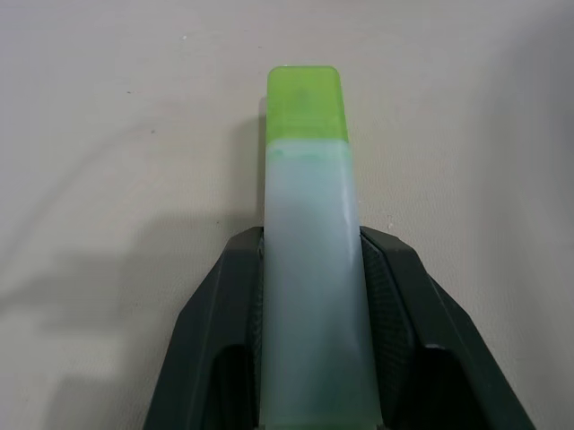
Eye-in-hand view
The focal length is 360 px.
**Question:** Please report the distance between the lens and point column 139, row 256. Use mm. Roughly is fine.
**Answer:** Depth: 110 millimetres.

**Question:** Point column 35, row 353 — depth? Use mm. Roughly is fine.
**Answer:** Close to 96 millimetres.

**Question:** Determine the distance from point column 104, row 356 to point column 35, row 353. Use mm. Roughly is fine.
**Answer:** About 20 millimetres.

**Question:** How far into the scene is point column 104, row 356, counting from the camera? Use mm. Roughly is fine.
**Answer:** The depth is 96 millimetres.

